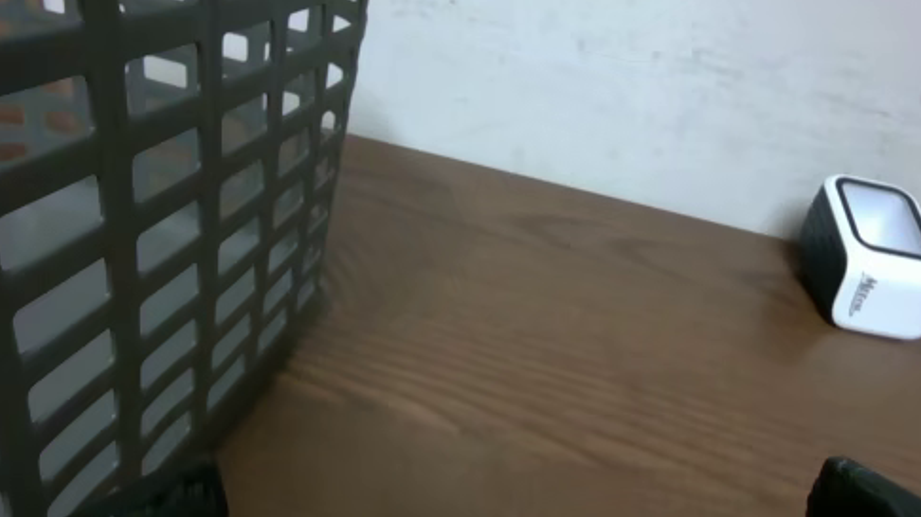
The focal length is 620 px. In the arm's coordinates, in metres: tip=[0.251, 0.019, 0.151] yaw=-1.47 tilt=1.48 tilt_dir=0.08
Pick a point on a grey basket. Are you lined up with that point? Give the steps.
Grey basket: at (133, 55)
Spot straight below the gripper: below the image
Error right in the image: about -0.089 m
Error up in the image: about 0.072 m
Image right, in the arm's axes = (cos(yaw), sin(yaw)) = (cos(-1.47), sin(-1.47)) = (0.101, -0.995)
Image up, in the arm's axes = (-sin(yaw), cos(yaw)) = (0.995, 0.101)
Move = error right * image right + error up * image up = -0.089 * (0.101, -0.995) + 0.072 * (0.995, 0.101) = (0.063, 0.096) m
New position = tip + move = (0.251, 0.019) + (0.063, 0.096) = (0.314, 0.115) m
Distance to move = sqrt(0.063^2 + 0.096^2) = 0.115 m
Lined up (within 0.02 m)? 0.115 >= 0.02, so no
